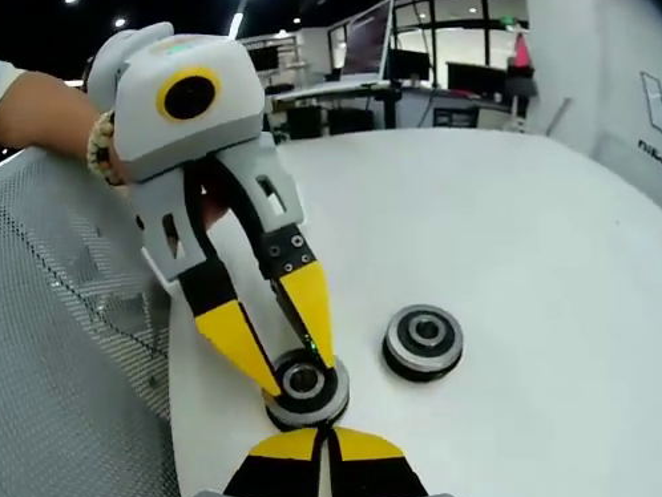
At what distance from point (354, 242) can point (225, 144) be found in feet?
0.45

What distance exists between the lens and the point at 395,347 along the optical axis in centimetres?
13.1

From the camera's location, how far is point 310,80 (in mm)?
4564

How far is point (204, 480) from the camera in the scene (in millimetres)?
90

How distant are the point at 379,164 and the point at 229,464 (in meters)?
0.40

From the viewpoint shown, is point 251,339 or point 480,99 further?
point 480,99

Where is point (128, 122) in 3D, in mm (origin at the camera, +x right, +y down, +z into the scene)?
(-87, -60, 91)

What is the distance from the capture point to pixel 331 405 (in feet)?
0.35

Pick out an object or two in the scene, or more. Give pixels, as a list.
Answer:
- rubber ring (281, 409)

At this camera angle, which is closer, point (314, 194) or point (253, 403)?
point (253, 403)

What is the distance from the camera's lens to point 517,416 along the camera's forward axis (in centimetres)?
10.4

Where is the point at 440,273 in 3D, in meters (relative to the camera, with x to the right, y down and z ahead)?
(0.083, 0.017, 0.200)

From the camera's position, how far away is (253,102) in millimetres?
121

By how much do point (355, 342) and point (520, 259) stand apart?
0.552 ft

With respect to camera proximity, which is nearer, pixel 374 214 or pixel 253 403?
pixel 253 403

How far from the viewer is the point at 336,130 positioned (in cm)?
277.0

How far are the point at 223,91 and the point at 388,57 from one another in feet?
1.92

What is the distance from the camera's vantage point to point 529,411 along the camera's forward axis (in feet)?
0.34
